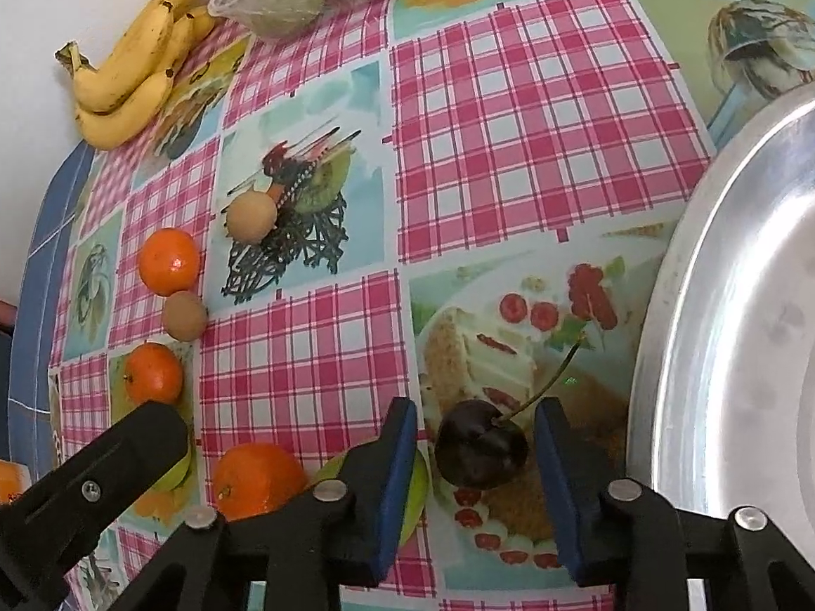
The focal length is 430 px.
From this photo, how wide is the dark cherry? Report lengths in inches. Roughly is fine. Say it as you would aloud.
One inch
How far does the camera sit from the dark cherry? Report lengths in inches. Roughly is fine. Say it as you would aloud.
Five inches
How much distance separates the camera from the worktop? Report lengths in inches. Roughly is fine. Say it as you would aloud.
Six inches
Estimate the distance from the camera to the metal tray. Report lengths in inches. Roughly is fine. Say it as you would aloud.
Four inches
